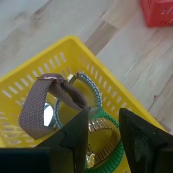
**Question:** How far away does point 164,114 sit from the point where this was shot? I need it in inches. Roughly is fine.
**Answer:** About 7in.

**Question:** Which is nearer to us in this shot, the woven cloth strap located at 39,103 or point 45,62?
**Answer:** The woven cloth strap located at 39,103.

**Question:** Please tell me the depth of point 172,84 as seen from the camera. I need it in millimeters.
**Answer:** About 198mm.

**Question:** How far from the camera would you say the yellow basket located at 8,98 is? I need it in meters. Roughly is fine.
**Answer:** About 0.17m.

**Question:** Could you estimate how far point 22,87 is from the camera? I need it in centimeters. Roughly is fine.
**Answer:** About 17cm.

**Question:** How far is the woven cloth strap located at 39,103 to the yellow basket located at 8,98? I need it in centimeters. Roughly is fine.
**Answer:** About 6cm.

